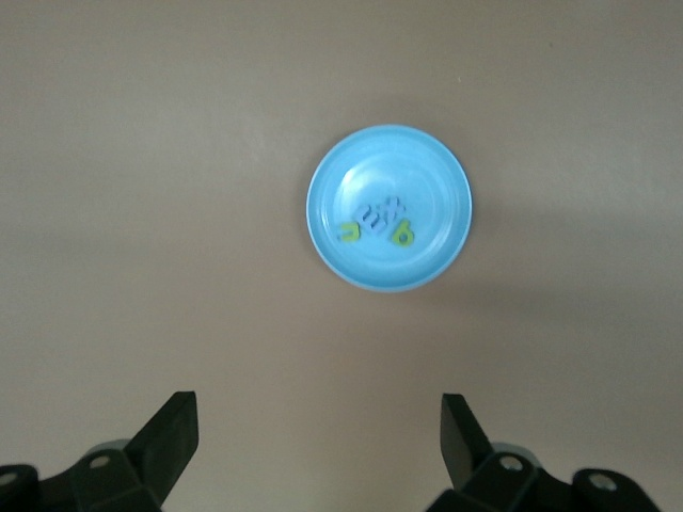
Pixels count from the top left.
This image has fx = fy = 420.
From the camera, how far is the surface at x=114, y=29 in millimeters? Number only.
503
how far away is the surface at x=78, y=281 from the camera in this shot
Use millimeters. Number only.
570
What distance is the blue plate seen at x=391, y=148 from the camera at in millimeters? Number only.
500
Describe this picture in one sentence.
A round blue plate holding a few small green and bluish-purple letter or number shapes sits on a plain beige surface, with two black gripper fingers at the bottom of the view.
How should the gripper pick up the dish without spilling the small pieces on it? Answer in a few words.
Grip the rim and keep it level.
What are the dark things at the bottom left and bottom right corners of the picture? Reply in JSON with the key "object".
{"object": "black gripper fingers"}
